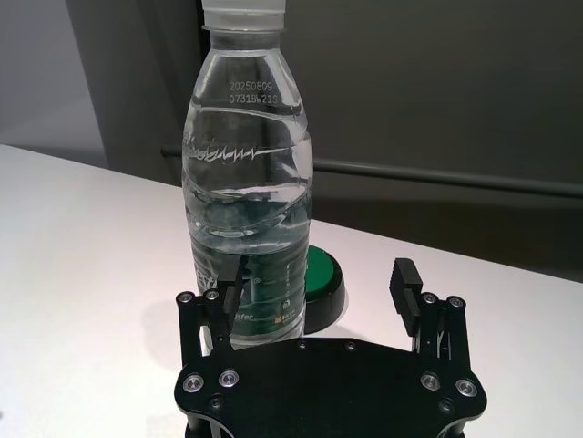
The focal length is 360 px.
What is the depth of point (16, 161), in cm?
52.9
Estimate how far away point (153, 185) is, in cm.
47.5
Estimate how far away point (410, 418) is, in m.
0.092
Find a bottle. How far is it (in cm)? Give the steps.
Pixel: (248, 169)
Edges: (182, 174), (311, 174)
Size in pixels = 311 − 182 = 129 px
Physical size ≈ 5.3 cm
Depth = focal length × physical size / size in pixels = 360 × 5.3 / 129 = 14.8 cm
